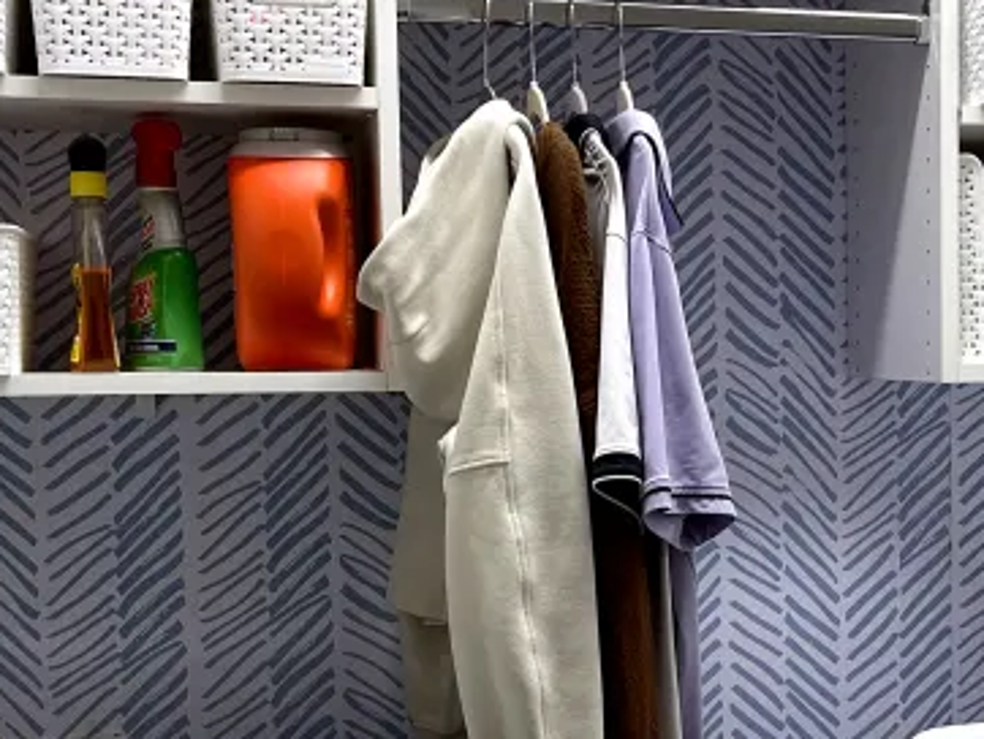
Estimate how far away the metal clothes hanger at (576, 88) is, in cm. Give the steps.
Edges: (575, 2), (575, 117)
True size ≈ 12.8 cm
Size in the image = 117 − 2 = 115 px
Focal length ≈ 1840 px
Distance from the camera = focal length × true size / size in the image = 1840 × 12.8 / 115 = 204.8 cm
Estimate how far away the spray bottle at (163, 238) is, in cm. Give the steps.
Edges: (164, 117), (163, 370)
True size ≈ 26.6 cm
Size in the image = √((164 − 163)² + (370 − 117)²) = 253 px
Distance from the camera = focal length × true size / size in the image = 1840 × 26.6 / 253 = 193.5 cm
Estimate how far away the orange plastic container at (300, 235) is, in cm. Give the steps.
Edges: (287, 127), (300, 372)
True size ≈ 25.0 cm
Size in the image = √((300 − 287)² + (372 − 127)²) = 245 px
Distance from the camera = focal length × true size / size in the image = 1840 × 25.0 / 245 = 187.8 cm
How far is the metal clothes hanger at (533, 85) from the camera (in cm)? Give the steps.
Edges: (526, 0), (543, 126)
True size ≈ 13.3 cm
Size in the image = √((543 − 526)² + (126 − 0)²) = 127 px
Distance from the camera = focal length × true size / size in the image = 1840 × 13.3 / 127 = 192.7 cm
